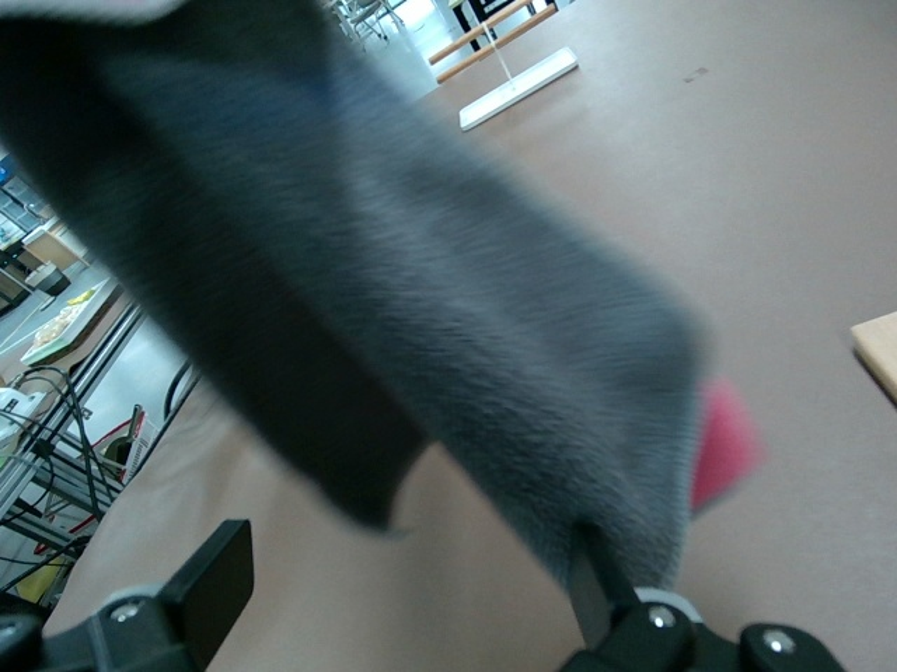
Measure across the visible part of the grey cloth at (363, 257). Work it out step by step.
Real size ≈ 10.1 cm
Edge pixels: (237, 411), (457, 144)
Size in pixels = √((457 − 237)² + (411 − 144)²) = 346 px
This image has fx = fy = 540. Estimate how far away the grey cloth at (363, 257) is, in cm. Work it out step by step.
Distance = focal length × real size / size in pixels = 540 × 10.1 / 346 = 15.8 cm
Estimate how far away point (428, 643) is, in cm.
36.1
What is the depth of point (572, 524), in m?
0.14
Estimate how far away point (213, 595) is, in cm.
12.5
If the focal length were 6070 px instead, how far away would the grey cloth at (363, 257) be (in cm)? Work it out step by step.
Distance = focal length × real size / size in pixels = 6070 × 10.1 / 346 = 177.2 cm
